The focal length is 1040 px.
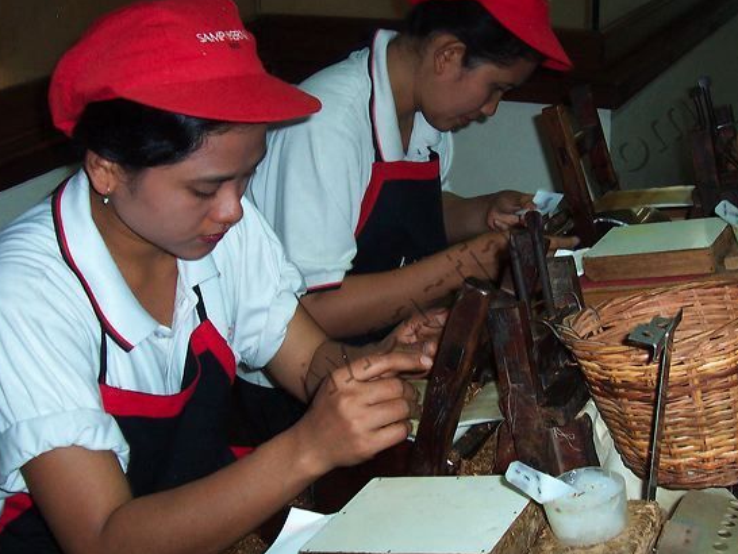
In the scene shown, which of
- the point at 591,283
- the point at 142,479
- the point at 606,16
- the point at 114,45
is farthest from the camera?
the point at 606,16

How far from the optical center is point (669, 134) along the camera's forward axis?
4.20 meters

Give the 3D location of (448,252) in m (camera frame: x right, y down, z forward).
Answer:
(0.18, -0.06, 2.30)

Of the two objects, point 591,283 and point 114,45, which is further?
point 591,283

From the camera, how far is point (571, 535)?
124 centimetres

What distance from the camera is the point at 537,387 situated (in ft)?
4.79

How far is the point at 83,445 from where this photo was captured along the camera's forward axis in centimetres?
141

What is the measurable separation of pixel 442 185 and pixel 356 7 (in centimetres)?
266

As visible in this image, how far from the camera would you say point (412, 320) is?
6.40 feet

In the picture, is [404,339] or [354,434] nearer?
[354,434]

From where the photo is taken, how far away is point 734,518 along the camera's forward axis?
54.3 inches

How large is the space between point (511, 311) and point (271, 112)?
427 mm

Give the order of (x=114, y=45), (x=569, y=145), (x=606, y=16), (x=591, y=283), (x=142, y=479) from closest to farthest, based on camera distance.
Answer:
(x=114, y=45)
(x=142, y=479)
(x=591, y=283)
(x=569, y=145)
(x=606, y=16)

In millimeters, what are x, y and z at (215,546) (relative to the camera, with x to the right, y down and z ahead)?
(-210, 370, 1438)

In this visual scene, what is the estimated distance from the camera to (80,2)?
4617mm

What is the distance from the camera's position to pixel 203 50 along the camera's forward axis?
1387mm

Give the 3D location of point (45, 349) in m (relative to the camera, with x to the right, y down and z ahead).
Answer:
(-0.44, 0.10, 1.44)

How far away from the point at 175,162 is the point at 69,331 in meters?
0.28

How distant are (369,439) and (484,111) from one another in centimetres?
116

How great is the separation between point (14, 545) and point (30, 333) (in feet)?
1.20

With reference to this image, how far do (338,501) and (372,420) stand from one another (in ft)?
1.37

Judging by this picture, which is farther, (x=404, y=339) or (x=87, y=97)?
(x=404, y=339)

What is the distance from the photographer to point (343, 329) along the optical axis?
7.51 ft
